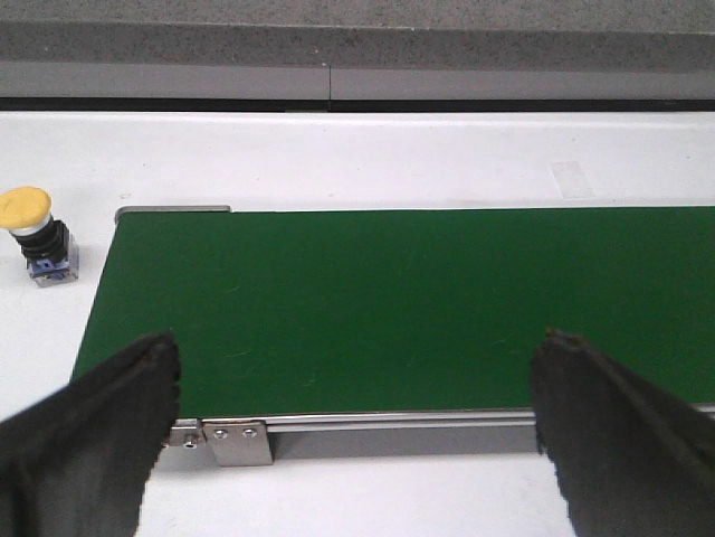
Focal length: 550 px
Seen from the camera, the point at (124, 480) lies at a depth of 0.089 m.
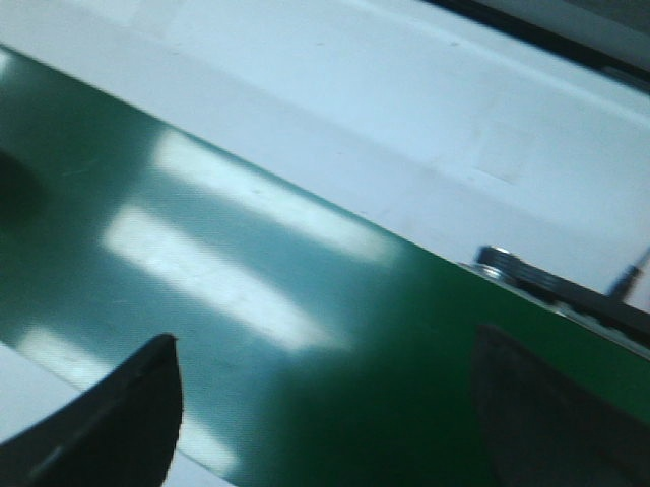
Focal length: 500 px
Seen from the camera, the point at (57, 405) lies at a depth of 0.316 m.
